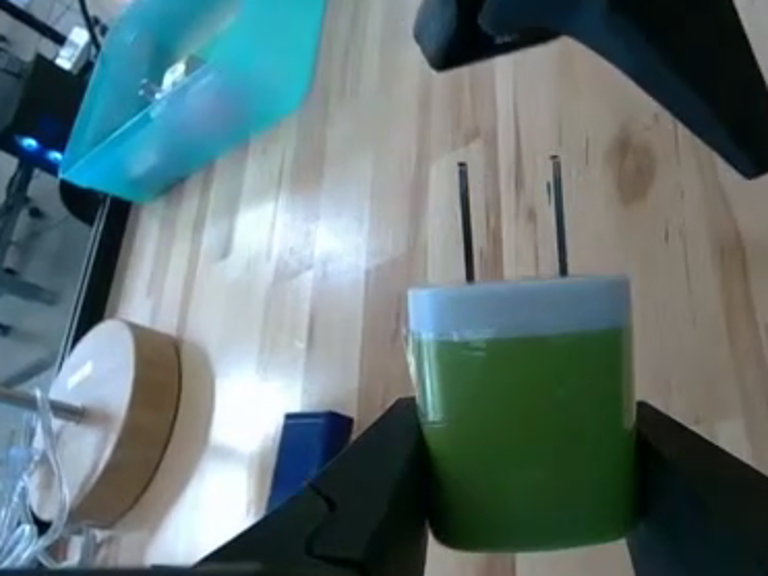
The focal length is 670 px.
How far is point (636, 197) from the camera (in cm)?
26.2
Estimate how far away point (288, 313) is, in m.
0.390
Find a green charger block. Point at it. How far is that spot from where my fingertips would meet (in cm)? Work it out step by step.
Where the fingertips would meet: pixel (520, 444), depth ≈ 11.0 cm
Green charger block: pixel (528, 436), depth ≈ 8.2 cm
Forward = object depth - fingertip depth = 8.2 - 11.0 = -2.8 cm
Right of the fingertips ≈ -0.1 cm
Down from the fingertips ≈ -0.6 cm
Straight-line distance = √(forward² + right² + down²) = √((-2.8)² + (-0.1)² + (-0.6)²) = 2.9 cm
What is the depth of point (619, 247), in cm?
25.9
